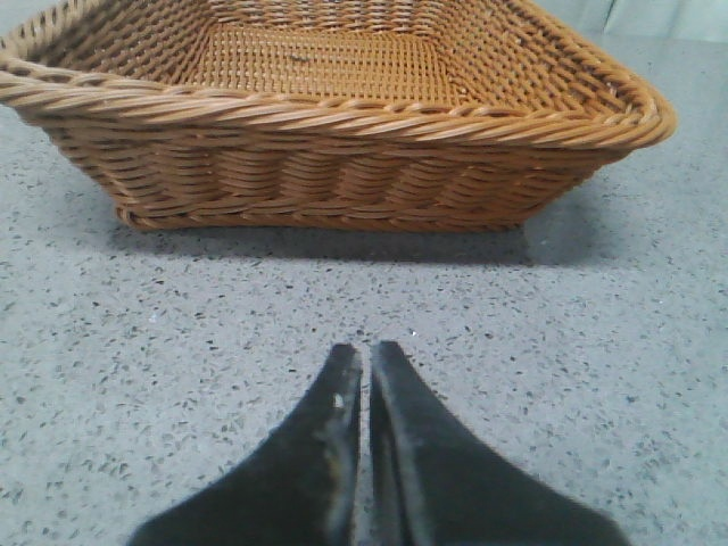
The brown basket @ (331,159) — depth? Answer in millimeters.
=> 190
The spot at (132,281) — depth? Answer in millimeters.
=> 200
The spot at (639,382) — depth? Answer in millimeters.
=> 183
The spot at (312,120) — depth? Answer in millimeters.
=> 171
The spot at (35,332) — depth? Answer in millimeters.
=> 177
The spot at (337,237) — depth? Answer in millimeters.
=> 235
